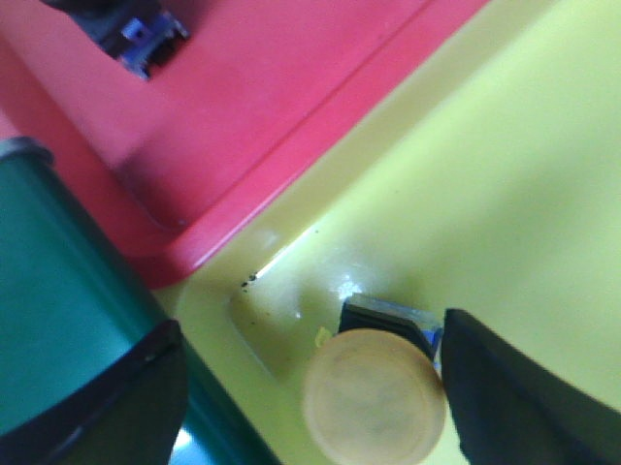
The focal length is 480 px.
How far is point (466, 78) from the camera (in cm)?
19.7
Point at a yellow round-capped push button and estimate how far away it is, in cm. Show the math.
Location: (375, 395)
Edges: (305, 379), (440, 379)
Span in the image = 440 − 305 = 135 px
True span ≈ 3.2 cm
Depth = focal length × true span / span in the image = 480 × 3.2 / 135 = 11.4 cm
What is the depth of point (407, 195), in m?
0.199
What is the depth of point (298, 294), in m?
0.204
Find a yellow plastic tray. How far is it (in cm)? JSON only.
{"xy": [514, 184], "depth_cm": 19.2}
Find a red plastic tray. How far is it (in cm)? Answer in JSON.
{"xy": [281, 107], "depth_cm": 20.8}
